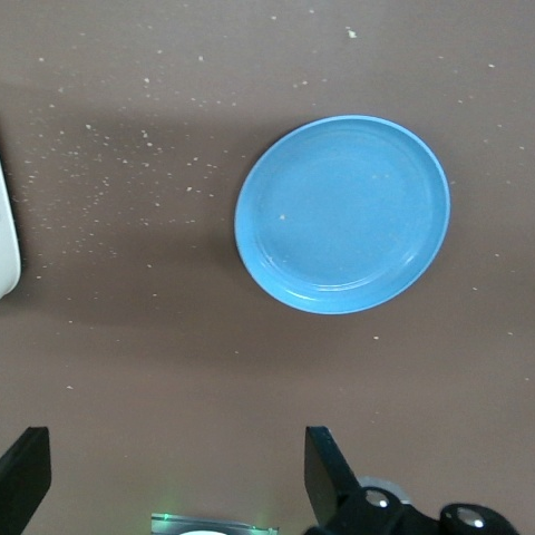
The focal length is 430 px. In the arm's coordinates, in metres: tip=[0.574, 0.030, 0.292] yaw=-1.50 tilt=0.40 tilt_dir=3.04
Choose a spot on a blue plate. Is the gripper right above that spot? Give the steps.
Blue plate: at (342, 214)
Spot straight below the gripper: (217, 194)
Error right in the image ≈ 0.123 m
Error up in the image ≈ -0.018 m
Image right, in the arm's axes = (cos(yaw), sin(yaw)) = (cos(-1.50), sin(-1.50)) = (0.071, -0.997)
Image up, in the arm's axes = (-sin(yaw), cos(yaw)) = (0.997, 0.071)
Move = error right × image right + error up × image up = 0.123 × (0.071, -0.997) + (-0.018) × (0.997, 0.071) = (-0.009, -0.124) m
New position = tip + move = (0.574, 0.030) + (-0.009, -0.124) = (0.565, -0.094) m
Distance to move = √((-0.009)² + (-0.124)²) = 0.124 m
Lined up (within 0.02 m)? 0.124 ≥ 0.02, so no
